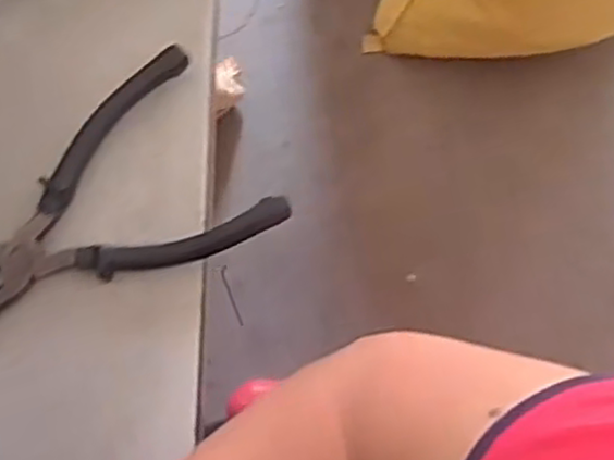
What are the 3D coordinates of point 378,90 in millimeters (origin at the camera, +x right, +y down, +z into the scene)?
(110, -217, 1205)

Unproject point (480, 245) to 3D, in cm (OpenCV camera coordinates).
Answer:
(26.1, 2.0, 121.6)

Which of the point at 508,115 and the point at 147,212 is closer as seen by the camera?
the point at 147,212

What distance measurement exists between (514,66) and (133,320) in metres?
0.97

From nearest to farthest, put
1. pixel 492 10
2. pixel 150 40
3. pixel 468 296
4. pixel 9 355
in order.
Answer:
pixel 9 355, pixel 150 40, pixel 492 10, pixel 468 296

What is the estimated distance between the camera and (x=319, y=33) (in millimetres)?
1198

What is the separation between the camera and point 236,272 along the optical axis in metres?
1.13

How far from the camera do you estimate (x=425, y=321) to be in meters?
1.20

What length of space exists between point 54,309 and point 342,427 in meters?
0.16

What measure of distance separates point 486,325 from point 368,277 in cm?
18.7

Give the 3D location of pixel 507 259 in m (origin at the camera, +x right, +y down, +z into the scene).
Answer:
(0.300, 0.041, 1.212)

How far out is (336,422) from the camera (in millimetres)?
291

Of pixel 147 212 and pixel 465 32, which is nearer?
pixel 147 212

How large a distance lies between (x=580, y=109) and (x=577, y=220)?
0.560ft

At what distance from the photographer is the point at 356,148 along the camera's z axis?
1192 millimetres

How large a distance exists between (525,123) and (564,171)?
0.09m

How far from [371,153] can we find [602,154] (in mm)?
351

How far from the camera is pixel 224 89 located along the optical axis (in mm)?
1120

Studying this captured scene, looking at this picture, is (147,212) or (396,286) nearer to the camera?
(147,212)

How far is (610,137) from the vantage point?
122.7 centimetres

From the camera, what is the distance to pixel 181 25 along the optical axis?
0.41 meters

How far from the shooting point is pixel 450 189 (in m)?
1.22

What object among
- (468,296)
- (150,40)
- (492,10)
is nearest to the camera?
(150,40)
